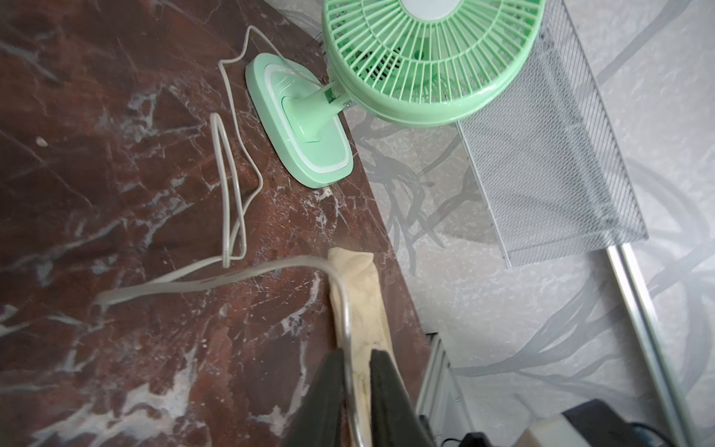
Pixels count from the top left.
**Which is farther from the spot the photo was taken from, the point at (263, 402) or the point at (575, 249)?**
the point at (575, 249)

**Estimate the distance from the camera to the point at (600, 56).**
about 42.4 cm

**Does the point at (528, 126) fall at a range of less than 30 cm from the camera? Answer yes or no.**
no

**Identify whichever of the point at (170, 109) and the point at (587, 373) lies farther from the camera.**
the point at (587, 373)

